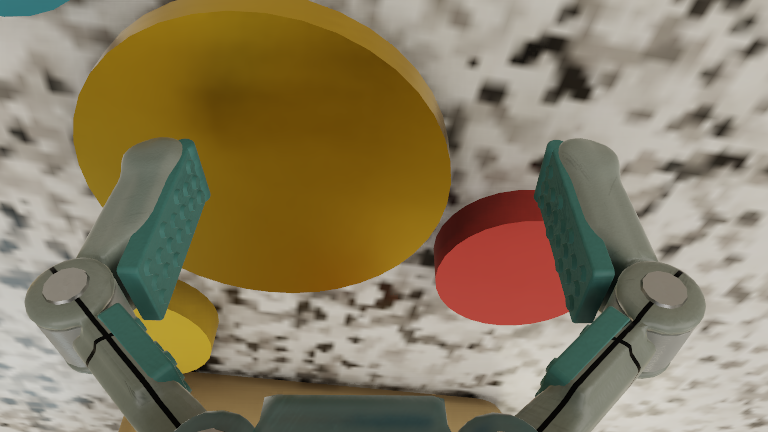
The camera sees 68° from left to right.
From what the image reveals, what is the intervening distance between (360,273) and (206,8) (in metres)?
0.088

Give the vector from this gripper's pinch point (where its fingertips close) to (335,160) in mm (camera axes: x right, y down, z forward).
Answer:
(-9, -3, 21)

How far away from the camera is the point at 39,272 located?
0.621 ft

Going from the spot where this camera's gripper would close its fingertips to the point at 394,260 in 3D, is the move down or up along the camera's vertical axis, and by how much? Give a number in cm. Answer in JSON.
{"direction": "down", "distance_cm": 2.4}

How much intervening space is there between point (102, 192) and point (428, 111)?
0.088 meters

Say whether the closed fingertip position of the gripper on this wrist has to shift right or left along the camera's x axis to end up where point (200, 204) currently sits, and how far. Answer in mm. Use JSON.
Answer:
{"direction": "left", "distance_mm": 36}

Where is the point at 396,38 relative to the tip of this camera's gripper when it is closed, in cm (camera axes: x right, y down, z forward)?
(0.5, -2.9, 0.7)

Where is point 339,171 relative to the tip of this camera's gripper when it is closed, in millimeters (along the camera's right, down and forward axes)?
(-8, 0, 23)

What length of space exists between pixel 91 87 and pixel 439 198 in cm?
8.6

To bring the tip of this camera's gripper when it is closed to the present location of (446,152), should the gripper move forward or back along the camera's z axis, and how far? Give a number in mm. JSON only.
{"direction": "forward", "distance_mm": 18}

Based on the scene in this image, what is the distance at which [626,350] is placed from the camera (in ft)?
0.266

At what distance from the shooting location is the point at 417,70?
0.132 meters

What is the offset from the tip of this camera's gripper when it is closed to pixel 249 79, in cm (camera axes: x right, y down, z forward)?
(-2.7, -1.9, 0.4)

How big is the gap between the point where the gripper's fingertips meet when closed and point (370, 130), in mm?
17

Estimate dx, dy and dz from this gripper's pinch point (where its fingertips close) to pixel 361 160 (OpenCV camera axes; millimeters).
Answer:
(-3, -3, 20)

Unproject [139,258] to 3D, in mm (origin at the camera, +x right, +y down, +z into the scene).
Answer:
(-40, 7, 93)

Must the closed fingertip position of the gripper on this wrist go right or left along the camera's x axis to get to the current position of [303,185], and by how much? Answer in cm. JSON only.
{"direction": "left", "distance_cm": 1.8}

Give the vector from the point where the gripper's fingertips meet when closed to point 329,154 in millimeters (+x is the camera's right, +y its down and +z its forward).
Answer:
(-11, -4, 19)

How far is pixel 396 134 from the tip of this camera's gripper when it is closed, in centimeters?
1.8

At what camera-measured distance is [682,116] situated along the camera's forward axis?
5.52 inches
